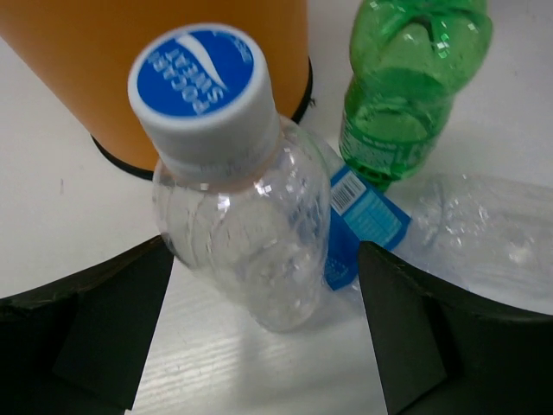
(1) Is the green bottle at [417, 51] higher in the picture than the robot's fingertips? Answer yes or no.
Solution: Yes.
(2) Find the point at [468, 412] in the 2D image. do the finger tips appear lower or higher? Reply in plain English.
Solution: The finger tips are higher in the 2D image.
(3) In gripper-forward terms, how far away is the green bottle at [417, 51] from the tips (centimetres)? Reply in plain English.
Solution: Projected onto the approach axis, the distance from the fingertips to the green bottle at [417, 51] comes to 6.9 cm.
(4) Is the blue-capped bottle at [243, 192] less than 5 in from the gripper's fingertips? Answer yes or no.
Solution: yes
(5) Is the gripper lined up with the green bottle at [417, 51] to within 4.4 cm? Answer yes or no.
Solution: no
